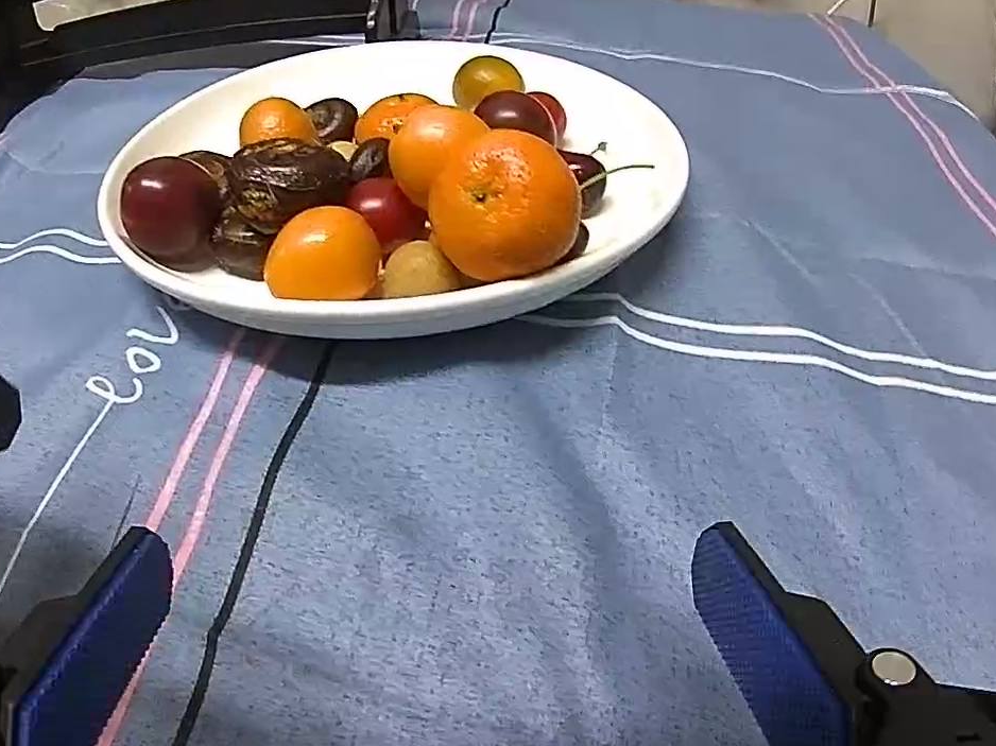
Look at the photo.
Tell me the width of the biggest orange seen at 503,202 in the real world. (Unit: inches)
1.7 inches
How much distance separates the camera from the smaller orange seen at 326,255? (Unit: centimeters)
20.2 centimeters
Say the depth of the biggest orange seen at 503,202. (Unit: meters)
0.174 meters
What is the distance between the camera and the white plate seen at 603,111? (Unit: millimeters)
306 millimeters
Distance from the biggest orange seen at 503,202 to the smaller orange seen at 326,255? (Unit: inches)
2.4 inches
